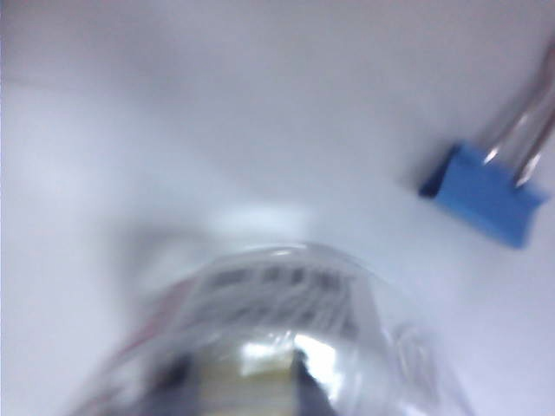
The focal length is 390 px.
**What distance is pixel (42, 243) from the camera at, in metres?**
It's roughly 0.118 m from the lens.

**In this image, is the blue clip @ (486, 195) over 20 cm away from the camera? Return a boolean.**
false

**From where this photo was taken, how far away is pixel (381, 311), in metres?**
The camera is 0.114 m from pixel (381, 311).

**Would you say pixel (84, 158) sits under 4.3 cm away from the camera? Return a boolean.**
false

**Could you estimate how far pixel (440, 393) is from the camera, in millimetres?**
122 mm from the camera.

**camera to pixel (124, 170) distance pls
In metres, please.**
About 0.108 m.

